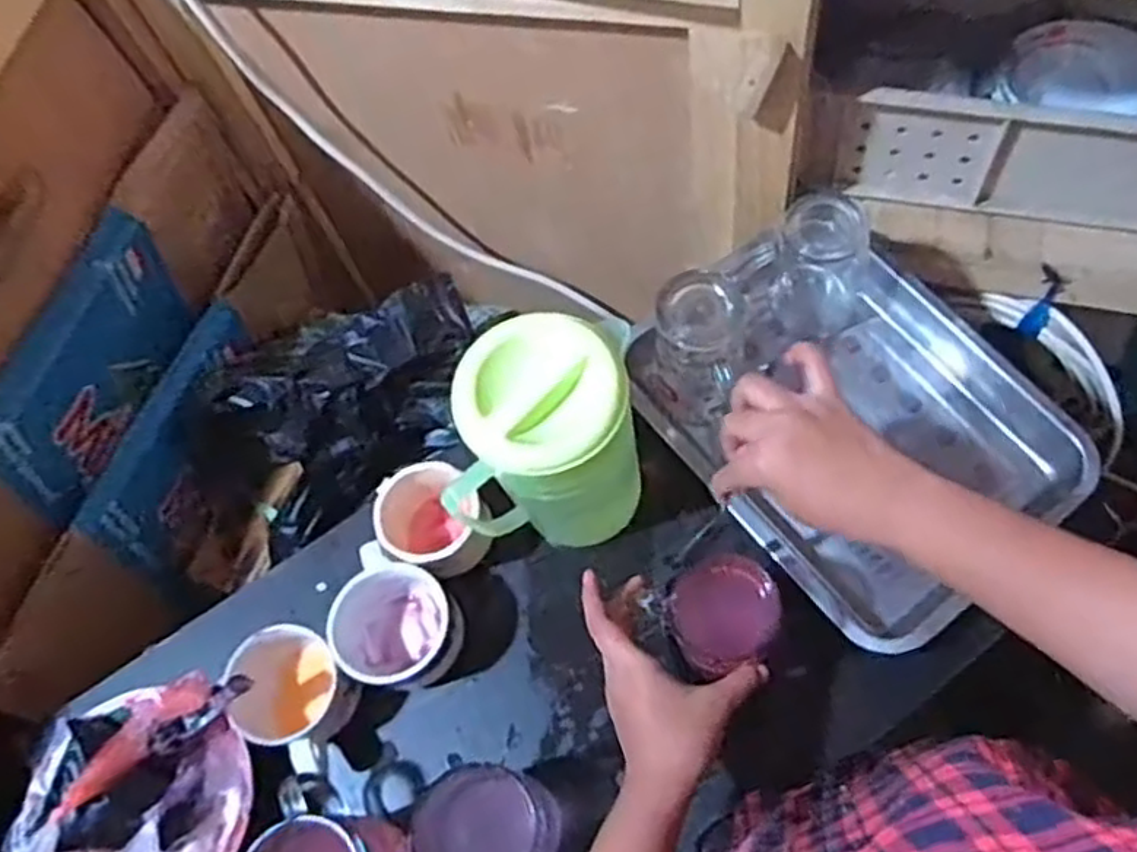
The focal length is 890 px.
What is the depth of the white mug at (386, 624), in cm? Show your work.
Edge pixels: (335, 596), (456, 661)
True size ≈ 10.5 cm
Apparent size = √((456 - 335)² + (661 - 596)²) = 137 px
Distance from the camera = focal length · true size / apparent size = 890 · 10.5 / 137 = 68.2 cm
